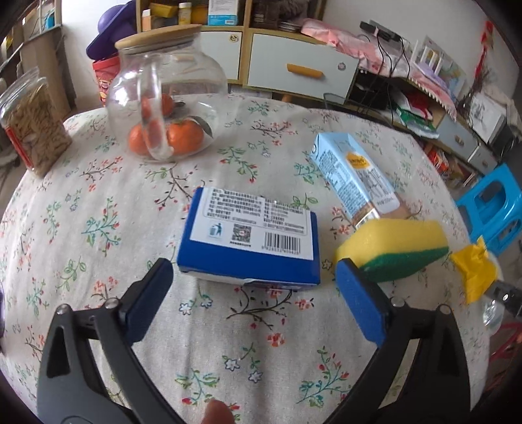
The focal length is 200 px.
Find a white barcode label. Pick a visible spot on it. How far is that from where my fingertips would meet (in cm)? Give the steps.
Where the fingertips would meet: at (253, 257), depth ≈ 13.1 cm
White barcode label: at (234, 219), depth ≈ 12.6 cm
Ahead = object depth - fingertip depth = 12.6 - 13.1 = -0.5 cm
Right of the fingertips ≈ -1.2 cm
Down from the fingertips ≈ -2.6 cm
Total distance = √(ahead² + right² + down²) = √((-0.5)² + (-1.2)² + (-2.6)²) = 2.9 cm
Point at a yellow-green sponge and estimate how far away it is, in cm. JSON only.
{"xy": [387, 249], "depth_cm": 9.4}
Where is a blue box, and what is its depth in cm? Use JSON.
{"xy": [243, 239], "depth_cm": 12.0}
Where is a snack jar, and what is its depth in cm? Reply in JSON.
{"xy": [167, 92], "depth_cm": 12.7}
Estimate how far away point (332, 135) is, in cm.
19.3
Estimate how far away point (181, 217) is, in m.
0.15
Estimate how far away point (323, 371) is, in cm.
9.7
